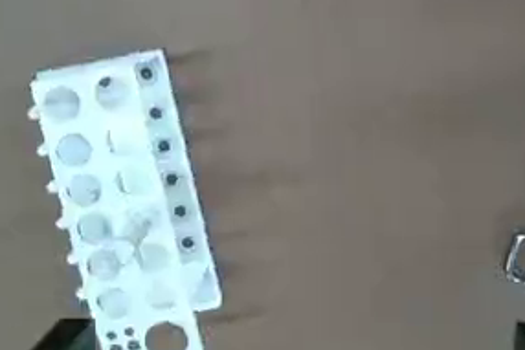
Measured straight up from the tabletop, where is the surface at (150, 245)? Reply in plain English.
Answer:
Its height is 9.3 cm.
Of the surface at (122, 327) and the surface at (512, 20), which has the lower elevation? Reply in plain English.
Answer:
It's the surface at (512, 20).
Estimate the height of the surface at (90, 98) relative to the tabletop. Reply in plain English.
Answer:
Its height is 9.2 cm.
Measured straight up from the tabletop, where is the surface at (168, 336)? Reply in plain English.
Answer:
It's 8.7 cm up.
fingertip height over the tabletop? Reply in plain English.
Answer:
I'd estimate 42.2 cm.
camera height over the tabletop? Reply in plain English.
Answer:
It's 56.7 cm up.
